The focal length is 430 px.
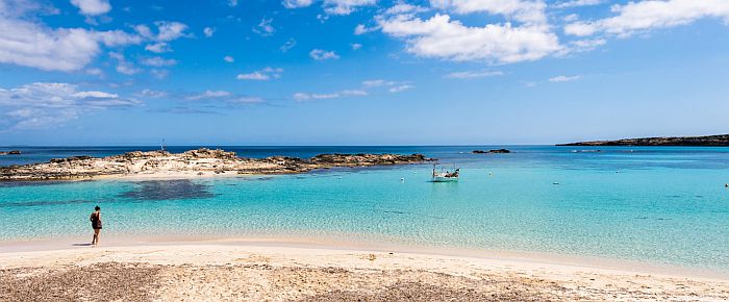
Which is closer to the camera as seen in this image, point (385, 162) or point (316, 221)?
point (316, 221)

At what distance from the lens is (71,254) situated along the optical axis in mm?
14781

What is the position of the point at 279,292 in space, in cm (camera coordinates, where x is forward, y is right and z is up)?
(1039, -204, -339)

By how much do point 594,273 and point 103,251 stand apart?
52.9 feet

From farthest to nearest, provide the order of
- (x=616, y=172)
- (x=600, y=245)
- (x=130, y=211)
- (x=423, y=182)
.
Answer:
1. (x=616, y=172)
2. (x=423, y=182)
3. (x=130, y=211)
4. (x=600, y=245)

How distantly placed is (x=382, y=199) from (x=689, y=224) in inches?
690

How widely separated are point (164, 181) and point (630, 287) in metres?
44.0

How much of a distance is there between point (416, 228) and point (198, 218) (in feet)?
39.4

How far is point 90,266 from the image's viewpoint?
500 inches

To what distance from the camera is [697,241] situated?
54.8 feet

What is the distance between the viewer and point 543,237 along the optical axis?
1794cm

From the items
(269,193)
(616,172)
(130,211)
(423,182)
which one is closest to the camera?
(130,211)

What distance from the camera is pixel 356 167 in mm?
69625

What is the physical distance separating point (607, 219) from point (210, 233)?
19445mm

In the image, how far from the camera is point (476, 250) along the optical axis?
52.9ft

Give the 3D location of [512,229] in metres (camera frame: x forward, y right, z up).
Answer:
(19.70, 6.75, -3.58)

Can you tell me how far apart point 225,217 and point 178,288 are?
45.2 feet

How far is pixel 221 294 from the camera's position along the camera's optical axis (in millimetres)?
10164

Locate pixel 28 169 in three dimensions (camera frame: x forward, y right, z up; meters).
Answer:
(53.84, -41.77, -2.27)

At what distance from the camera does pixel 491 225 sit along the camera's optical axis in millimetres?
20688

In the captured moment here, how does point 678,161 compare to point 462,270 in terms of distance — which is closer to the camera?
point 462,270

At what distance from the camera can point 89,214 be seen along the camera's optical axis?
2480 centimetres

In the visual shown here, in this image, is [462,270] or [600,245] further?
[600,245]
